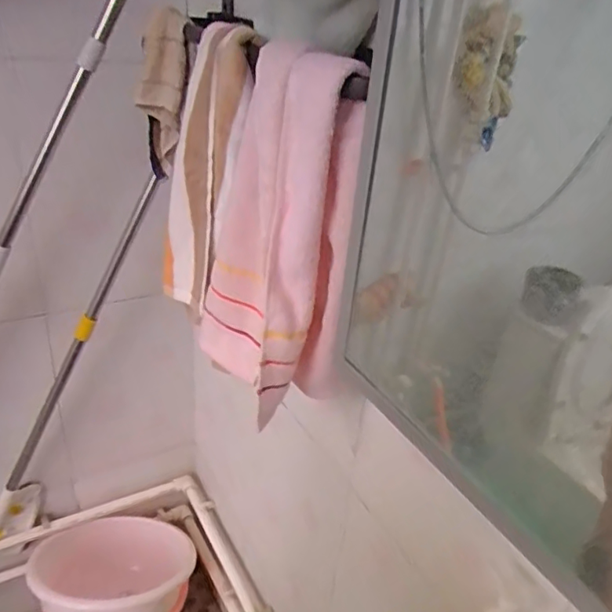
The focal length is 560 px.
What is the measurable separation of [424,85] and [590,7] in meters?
0.427

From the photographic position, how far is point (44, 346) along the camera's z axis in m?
1.052

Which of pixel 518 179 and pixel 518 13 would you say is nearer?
pixel 518 13

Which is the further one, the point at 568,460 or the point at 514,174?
the point at 568,460

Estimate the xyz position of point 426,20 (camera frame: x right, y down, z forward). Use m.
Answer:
(0.256, -0.606, 1.190)

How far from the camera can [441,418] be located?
1952mm

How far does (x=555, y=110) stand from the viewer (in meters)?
1.405

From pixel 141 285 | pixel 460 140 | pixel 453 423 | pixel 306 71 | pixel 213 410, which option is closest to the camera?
pixel 306 71

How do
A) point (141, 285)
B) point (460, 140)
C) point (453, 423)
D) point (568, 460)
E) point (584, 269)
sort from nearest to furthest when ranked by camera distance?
point (141, 285)
point (460, 140)
point (568, 460)
point (453, 423)
point (584, 269)

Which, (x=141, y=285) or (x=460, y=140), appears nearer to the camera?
(x=141, y=285)

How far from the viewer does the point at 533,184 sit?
4.853ft

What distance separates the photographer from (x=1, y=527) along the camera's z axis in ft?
4.017

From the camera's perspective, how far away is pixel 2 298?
3.147 feet

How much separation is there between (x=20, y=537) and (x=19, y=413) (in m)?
0.332

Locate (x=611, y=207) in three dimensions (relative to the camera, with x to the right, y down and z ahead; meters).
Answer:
(1.135, -0.366, 2.080)

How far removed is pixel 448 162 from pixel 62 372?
102.7 cm

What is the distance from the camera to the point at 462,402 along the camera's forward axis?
1915 millimetres

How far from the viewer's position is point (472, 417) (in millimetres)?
1928

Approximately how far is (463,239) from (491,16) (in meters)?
0.573

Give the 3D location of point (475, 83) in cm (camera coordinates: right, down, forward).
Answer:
(38.7, -50.6, 127.4)

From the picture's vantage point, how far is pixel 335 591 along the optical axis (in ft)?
2.824

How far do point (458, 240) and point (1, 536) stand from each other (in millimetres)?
1339

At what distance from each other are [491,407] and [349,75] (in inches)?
65.66
